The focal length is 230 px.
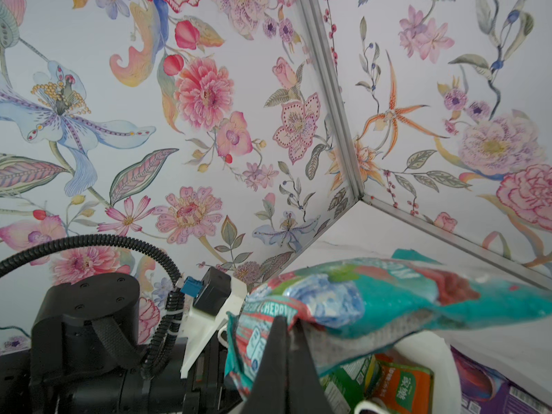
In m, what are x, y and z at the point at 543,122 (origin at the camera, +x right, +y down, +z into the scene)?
(0.392, -0.116, 0.318)

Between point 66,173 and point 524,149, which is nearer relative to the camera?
point 524,149

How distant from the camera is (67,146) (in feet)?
1.36

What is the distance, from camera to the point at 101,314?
19.8 cm

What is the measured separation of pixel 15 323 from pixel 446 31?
3.009ft

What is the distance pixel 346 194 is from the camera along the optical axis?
0.80 metres

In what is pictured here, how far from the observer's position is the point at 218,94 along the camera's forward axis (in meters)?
0.49

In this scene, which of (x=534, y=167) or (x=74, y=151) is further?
(x=74, y=151)

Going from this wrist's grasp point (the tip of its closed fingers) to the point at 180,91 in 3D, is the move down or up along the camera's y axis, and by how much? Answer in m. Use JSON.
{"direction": "up", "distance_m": 0.263}

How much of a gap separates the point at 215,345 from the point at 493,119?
0.52 meters

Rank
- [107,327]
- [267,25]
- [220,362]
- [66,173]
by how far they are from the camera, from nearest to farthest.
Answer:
1. [107,327]
2. [220,362]
3. [66,173]
4. [267,25]

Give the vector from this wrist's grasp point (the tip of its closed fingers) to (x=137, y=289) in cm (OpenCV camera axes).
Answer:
(-13.3, 2.7, 13.3)

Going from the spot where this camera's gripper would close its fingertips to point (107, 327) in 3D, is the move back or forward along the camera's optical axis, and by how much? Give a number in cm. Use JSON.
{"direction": "forward", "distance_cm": 9.3}

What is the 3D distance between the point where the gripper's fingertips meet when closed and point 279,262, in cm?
67.9

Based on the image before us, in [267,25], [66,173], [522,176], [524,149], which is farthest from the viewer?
[267,25]

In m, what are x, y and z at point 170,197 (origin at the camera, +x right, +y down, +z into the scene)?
(-0.234, -0.021, 0.529)

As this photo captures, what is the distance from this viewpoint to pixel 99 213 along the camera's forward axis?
18.74 inches

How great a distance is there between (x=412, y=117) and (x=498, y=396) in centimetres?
45.9

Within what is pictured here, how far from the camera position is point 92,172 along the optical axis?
0.45m

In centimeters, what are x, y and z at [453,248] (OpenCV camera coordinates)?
(41.4, 9.0, 52.6)

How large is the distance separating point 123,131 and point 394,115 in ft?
1.86

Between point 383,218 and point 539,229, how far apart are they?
31.0cm

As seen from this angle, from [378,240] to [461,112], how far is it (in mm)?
338

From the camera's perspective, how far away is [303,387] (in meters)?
0.06

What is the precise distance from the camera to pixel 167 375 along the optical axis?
23.3 cm

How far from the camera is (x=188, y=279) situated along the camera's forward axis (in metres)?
0.23
